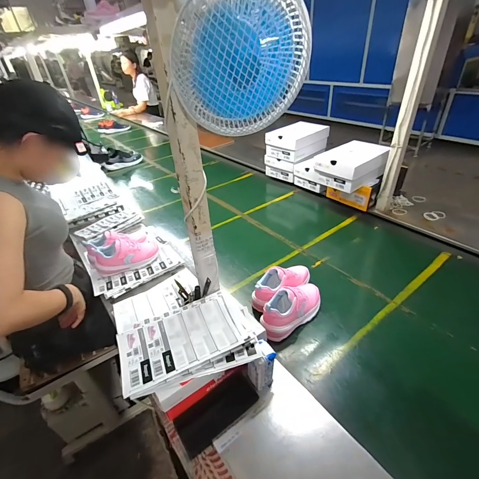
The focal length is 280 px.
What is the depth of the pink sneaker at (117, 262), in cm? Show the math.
Edges: (89, 262), (158, 247)
Real size across the view ≈ 22.7 cm
Apparent size = √((158 − 89)² + (262 − 247)²) = 71 px
Distance from the camera = focal length × real size ÷ apparent size = 280 × 22.7 ÷ 71 = 89.5 cm
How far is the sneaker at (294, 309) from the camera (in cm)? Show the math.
Edges: (262, 326), (317, 287)
Real size across the view ≈ 18.1 cm
Apparent size = √((317 − 262)² + (326 − 287)²) = 67 px
Distance from the camera = focal length × real size ÷ apparent size = 280 × 18.1 ÷ 67 = 75.6 cm
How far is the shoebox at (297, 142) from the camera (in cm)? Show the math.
Edges: (266, 152), (329, 131)
Real size across the view ≈ 35.0 cm
Apparent size = √((329 − 266)² + (152 − 131)²) = 66 px
Distance from the camera = focal length × real size ÷ apparent size = 280 × 35.0 ÷ 66 = 148.5 cm
